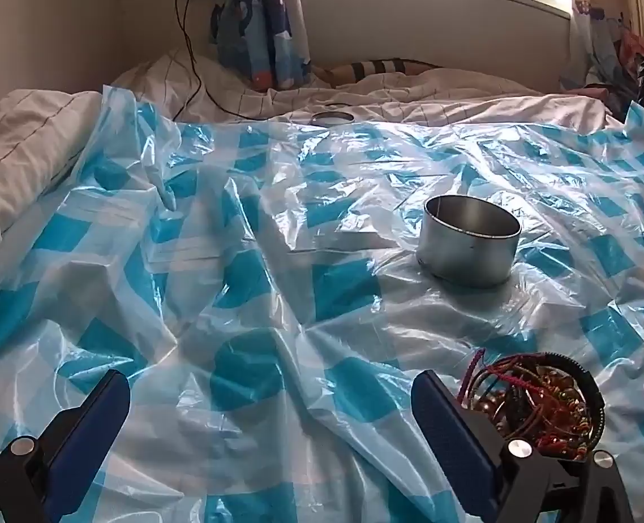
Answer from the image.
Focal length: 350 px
<question>How far is point (544, 183) from point (462, 115)?
1) 60.2 cm 2) 37.0 cm</question>
<answer>2) 37.0 cm</answer>
<question>closest to cam between point (544, 183) and point (261, 365)?
1) point (261, 365) 2) point (544, 183)</question>
<answer>1) point (261, 365)</answer>
<question>Does the camera see point (194, 456) from a shorter distance than point (346, 17)?
1) Yes 2) No</question>
<answer>1) Yes</answer>
